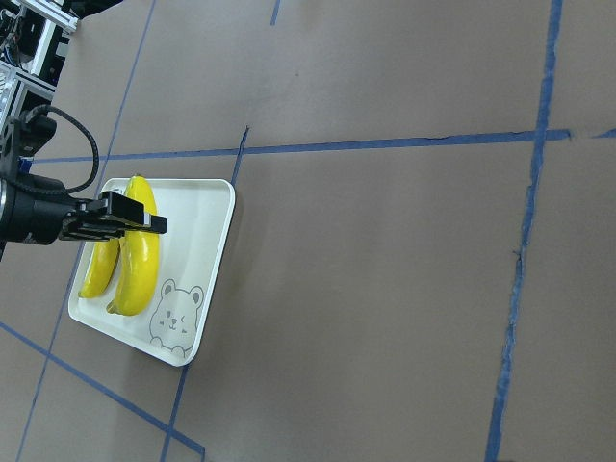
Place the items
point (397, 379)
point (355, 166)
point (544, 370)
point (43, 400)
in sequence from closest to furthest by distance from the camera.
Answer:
point (544, 370), point (397, 379), point (355, 166), point (43, 400)

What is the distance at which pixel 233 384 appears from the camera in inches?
21.57

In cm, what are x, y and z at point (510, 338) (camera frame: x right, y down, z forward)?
(16.9, 9.2, 37.4)

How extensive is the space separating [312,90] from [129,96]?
50.2 centimetres

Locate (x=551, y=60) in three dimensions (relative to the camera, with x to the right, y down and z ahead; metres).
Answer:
(0.225, -0.157, 0.412)

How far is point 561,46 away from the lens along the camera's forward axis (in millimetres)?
410

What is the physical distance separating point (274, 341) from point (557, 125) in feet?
1.210

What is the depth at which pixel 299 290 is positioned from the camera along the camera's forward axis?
523mm

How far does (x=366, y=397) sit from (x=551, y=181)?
264 mm

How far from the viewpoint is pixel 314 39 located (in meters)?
0.617

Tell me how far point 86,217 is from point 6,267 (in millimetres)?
778

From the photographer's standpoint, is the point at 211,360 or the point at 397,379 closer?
the point at 397,379

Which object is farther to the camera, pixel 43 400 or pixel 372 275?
pixel 43 400

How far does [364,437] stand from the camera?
0.430m

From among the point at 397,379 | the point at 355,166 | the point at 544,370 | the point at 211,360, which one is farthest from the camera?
the point at 211,360

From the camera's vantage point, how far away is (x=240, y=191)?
632mm

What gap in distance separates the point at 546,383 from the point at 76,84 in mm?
1185

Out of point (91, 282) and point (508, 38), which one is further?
point (91, 282)

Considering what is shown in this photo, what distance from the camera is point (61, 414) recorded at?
2.520 ft

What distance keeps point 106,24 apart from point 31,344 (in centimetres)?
76.3

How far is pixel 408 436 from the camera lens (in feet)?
1.329

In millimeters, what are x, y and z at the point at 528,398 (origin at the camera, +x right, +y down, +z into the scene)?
(176, 136, 355)

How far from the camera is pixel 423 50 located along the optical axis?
1.645ft
